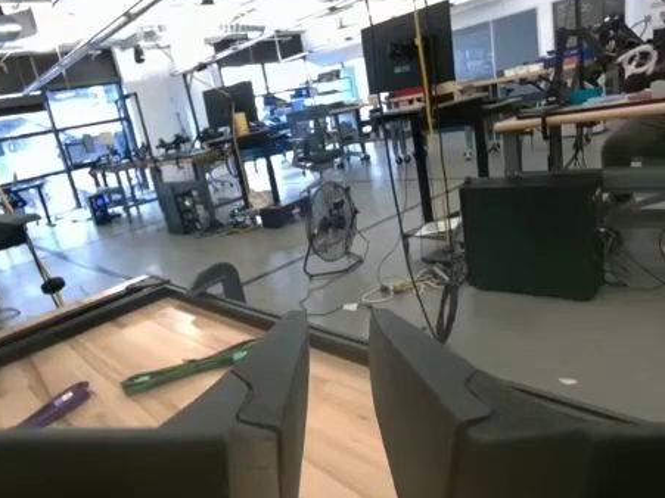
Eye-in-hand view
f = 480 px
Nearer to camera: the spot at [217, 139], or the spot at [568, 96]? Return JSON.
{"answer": "spot at [568, 96]"}
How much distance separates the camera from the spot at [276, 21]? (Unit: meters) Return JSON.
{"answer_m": 5.34}
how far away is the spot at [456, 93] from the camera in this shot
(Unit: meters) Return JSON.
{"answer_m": 2.80}
